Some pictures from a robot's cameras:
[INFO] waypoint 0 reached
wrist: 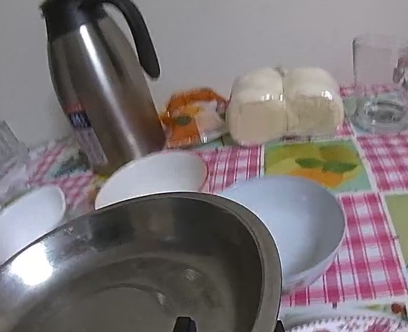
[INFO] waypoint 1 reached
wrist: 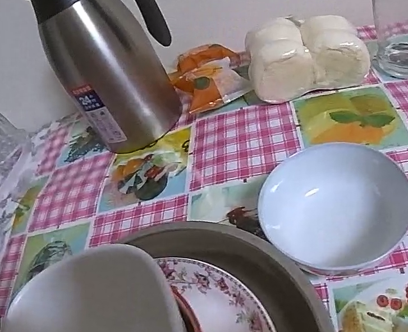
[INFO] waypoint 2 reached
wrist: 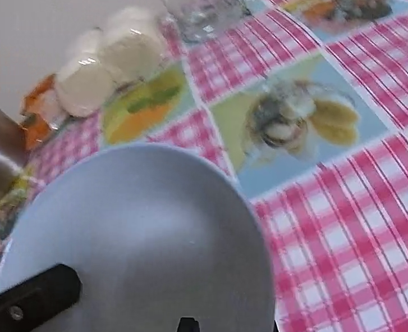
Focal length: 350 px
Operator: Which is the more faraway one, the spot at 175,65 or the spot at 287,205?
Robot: the spot at 175,65
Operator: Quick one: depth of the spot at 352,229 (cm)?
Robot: 18.4cm
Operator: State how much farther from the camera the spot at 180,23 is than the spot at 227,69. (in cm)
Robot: 7.3cm
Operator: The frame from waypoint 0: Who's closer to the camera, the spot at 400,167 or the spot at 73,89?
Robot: the spot at 400,167
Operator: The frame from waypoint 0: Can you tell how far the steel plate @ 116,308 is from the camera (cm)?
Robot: 18.1cm
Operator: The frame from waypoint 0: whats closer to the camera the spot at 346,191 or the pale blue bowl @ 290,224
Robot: the pale blue bowl @ 290,224
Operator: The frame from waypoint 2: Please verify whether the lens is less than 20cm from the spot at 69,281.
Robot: yes
